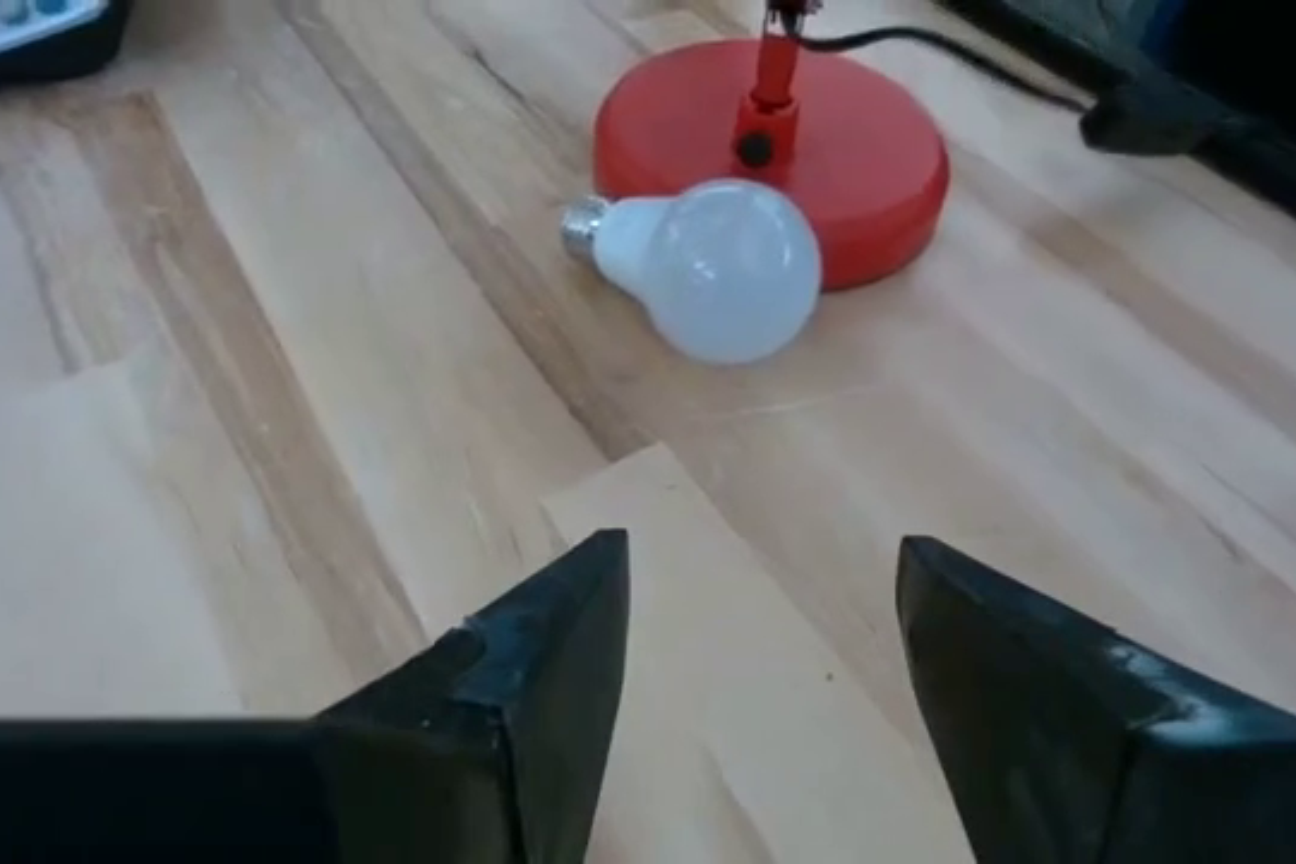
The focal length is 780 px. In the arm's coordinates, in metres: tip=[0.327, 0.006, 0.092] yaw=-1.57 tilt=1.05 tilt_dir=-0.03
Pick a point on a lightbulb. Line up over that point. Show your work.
Lightbulb: pixel (723, 272)
Spot straight below the gripper: (716, 775)
Offset right in the image: about 0.001 m
Offset up in the image: about 0.132 m
Image right, in the arm's axes = (cos(yaw), sin(yaw)) = (cos(-1.57), sin(-1.57)) = (0.001, -1.000)
Image up, in the arm's axes = (-sin(yaw), cos(yaw)) = (1.000, 0.001)
Move = offset right * image right + offset up * image up = 0.001 * (0.001, -1.000) + 0.132 * (1.000, 0.001) = (0.132, -0.001) m
Goal = tip + move = (0.327, 0.006) + (0.132, -0.001) = (0.459, 0.005) m
Length of the move = sqrt(0.132^2 + (-0.001)^2) = 0.132 m
Lined up before moving (within 0.02 m)? 0.132 >= 0.02, so no
